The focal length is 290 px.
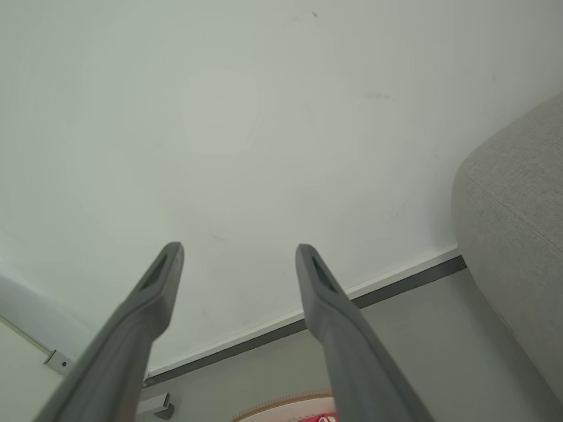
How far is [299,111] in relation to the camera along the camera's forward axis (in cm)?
52.9

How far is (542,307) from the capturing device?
276 millimetres

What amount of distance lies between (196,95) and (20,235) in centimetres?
62.8

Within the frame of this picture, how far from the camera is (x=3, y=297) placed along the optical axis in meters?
0.798

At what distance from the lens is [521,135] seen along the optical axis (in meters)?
0.369

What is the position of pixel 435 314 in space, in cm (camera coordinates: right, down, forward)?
(32.1, 21.8, 62.9)

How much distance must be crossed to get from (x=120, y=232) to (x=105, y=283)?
0.658ft

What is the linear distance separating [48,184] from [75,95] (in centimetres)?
23.4

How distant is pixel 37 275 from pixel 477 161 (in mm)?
1062

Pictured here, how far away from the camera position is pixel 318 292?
0.289ft

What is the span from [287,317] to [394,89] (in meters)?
0.573

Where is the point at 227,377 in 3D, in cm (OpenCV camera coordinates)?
(-15.9, 49.5, 80.4)

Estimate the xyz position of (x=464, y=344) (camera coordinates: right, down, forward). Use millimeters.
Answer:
(337, 248, 552)

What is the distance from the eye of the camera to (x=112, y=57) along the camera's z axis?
488mm

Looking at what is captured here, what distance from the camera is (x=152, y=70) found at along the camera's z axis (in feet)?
1.635

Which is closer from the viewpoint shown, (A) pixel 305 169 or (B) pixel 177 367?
(A) pixel 305 169

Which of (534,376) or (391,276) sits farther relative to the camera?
(391,276)

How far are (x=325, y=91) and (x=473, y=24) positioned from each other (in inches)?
9.00

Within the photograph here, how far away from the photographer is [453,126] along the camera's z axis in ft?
1.767

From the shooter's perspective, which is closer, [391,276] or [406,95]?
[406,95]

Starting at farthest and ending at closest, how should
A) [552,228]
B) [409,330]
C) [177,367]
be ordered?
1. [177,367]
2. [409,330]
3. [552,228]

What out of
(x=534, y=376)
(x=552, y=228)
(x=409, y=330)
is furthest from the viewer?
(x=409, y=330)

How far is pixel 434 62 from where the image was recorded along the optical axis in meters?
0.494
